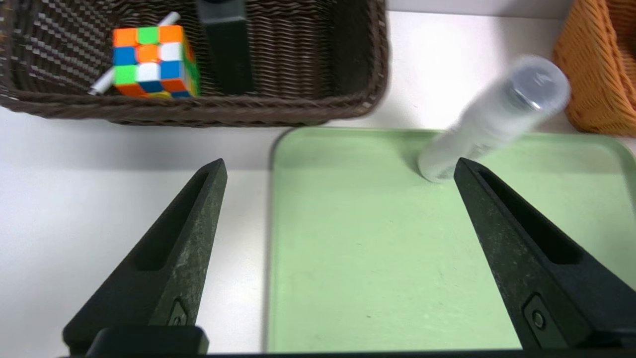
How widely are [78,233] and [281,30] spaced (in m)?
0.295

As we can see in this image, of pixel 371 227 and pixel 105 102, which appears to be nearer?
pixel 105 102

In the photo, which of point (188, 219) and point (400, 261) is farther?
point (400, 261)

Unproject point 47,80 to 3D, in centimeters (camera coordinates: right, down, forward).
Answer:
(-22.3, -8.0, 26.4)

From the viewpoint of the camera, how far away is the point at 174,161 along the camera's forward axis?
0.325 metres

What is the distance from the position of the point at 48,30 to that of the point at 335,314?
351mm

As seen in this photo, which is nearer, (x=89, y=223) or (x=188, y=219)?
(x=188, y=219)

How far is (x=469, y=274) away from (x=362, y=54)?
8.92 inches

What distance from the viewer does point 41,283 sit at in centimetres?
28.5

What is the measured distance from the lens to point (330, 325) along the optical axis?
284 millimetres

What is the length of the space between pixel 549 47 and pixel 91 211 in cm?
54.6

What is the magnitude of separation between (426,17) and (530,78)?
0.245 m

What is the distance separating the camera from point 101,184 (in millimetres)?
315

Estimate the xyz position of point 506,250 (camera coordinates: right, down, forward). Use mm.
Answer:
(54, 21, 90)

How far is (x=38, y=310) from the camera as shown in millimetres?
278

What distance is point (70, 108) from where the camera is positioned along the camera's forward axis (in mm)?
225

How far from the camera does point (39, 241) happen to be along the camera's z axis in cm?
29.6

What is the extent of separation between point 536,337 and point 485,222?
0.114ft

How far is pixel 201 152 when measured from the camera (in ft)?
1.080

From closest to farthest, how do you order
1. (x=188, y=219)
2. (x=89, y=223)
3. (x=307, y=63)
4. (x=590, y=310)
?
(x=590, y=310) → (x=188, y=219) → (x=89, y=223) → (x=307, y=63)

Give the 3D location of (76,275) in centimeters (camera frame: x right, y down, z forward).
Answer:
(-21.6, 8.9, 28.8)

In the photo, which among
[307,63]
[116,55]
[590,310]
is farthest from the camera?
[307,63]

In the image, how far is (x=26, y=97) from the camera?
229 mm
